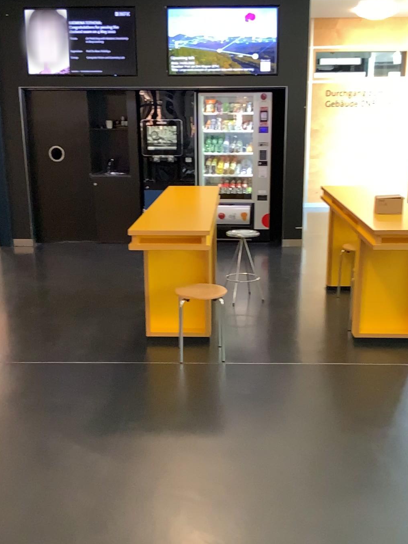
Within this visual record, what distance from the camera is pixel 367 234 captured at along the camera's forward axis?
13.1ft

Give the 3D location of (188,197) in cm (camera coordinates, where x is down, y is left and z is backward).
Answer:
(-48, 10, -417)

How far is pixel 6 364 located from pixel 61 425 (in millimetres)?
975

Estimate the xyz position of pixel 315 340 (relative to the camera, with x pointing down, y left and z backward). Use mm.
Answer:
(490, -804, -4611)

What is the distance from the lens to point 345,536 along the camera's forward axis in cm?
246

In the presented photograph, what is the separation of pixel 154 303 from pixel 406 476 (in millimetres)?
2257

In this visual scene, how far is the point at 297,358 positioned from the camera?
4301 mm

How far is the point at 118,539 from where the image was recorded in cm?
246

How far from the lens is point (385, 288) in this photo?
447cm

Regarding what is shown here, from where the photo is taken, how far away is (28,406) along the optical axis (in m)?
3.59

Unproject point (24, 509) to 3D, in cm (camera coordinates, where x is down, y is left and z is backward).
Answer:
(98, 74, -265)

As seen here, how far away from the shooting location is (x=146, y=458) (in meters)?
3.05

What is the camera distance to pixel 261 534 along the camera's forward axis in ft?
8.16

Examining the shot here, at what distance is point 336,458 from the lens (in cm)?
304

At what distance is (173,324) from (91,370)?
773mm
